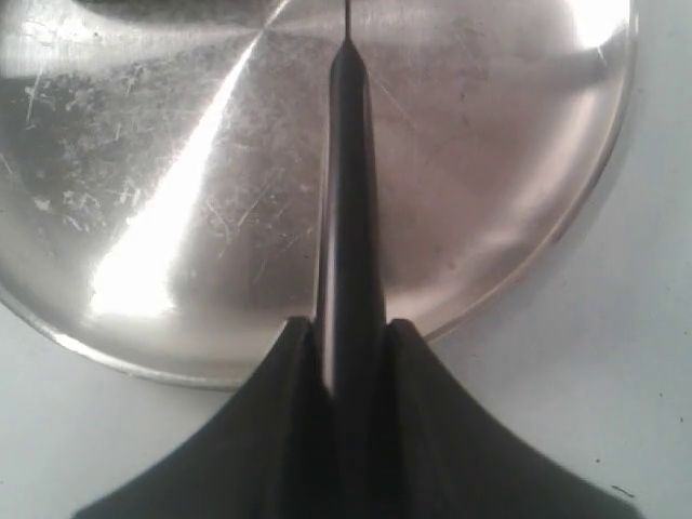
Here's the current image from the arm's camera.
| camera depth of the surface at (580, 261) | 184mm |
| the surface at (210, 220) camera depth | 191mm |
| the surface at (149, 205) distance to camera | 194mm |
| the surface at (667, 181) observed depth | 189mm |
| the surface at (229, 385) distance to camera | 177mm |
